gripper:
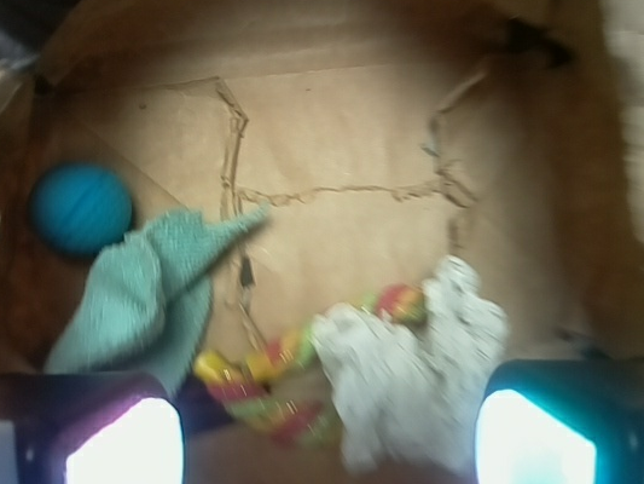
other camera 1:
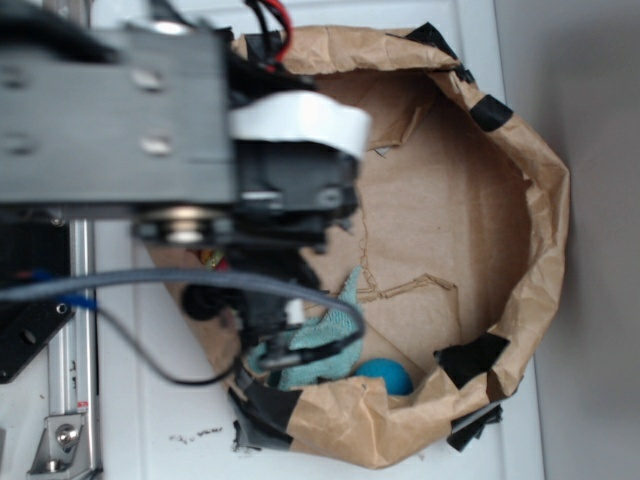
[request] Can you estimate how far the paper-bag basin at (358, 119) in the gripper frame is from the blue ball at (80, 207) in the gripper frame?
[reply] About 12.9 centimetres apart.
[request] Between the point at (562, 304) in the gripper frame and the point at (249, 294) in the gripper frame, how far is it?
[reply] I get 14.7 centimetres.
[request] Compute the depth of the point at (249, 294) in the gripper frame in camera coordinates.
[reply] Looks like 18.2 centimetres.
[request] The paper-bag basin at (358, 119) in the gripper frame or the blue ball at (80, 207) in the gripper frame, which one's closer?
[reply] The blue ball.
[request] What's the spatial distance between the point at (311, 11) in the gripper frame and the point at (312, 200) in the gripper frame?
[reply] 8.9 centimetres or so.
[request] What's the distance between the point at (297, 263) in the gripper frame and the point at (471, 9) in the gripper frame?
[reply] Around 14.8 centimetres.
